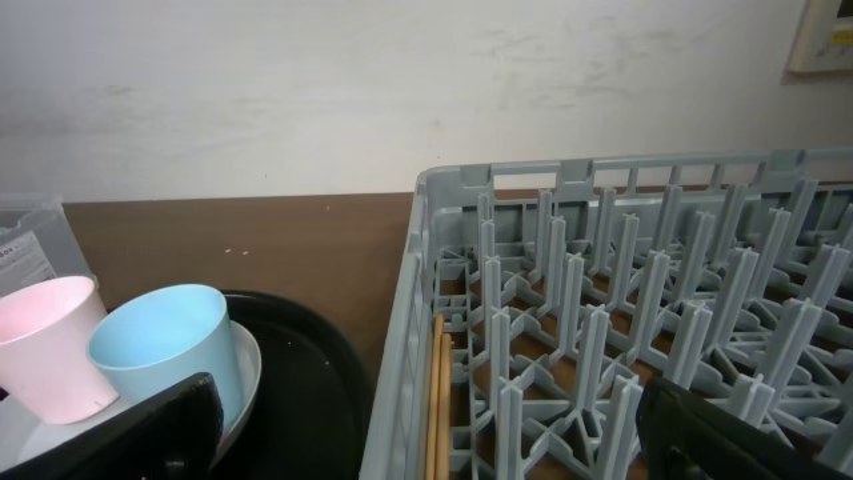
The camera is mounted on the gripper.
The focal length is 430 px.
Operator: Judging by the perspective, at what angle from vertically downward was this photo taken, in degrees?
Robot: 60°
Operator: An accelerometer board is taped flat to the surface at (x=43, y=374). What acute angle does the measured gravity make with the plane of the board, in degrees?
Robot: 6°
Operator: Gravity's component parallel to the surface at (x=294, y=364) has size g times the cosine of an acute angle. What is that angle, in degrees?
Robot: 89°
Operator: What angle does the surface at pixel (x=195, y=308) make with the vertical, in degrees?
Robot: 17°
